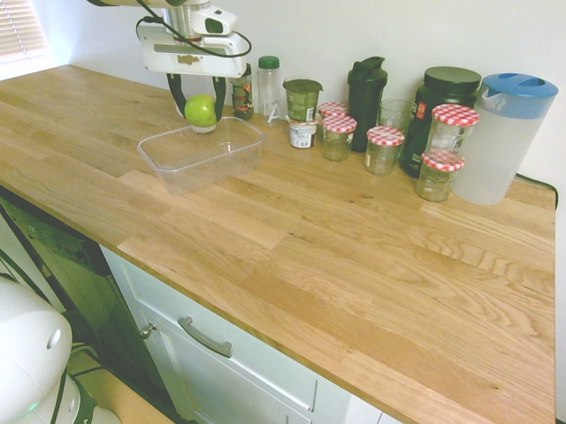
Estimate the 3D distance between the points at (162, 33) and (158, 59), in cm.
5.0
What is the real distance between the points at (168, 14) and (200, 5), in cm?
5.7
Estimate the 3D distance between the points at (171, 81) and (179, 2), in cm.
20.4
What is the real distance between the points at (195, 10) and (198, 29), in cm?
2.9
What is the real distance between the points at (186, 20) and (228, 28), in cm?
7.2
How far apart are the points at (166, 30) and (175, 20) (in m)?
0.04
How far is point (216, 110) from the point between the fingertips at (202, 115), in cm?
4.3
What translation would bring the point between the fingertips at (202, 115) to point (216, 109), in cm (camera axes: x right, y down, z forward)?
3.6, -0.5, -2.7
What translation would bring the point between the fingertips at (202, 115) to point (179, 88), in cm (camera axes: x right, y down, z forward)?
-3.7, -4.2, -4.3
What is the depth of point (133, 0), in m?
0.52
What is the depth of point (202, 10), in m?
0.60
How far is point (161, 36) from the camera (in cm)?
64.0
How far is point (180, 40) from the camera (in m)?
0.63
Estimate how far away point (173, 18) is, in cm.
59.4
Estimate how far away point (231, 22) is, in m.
0.61
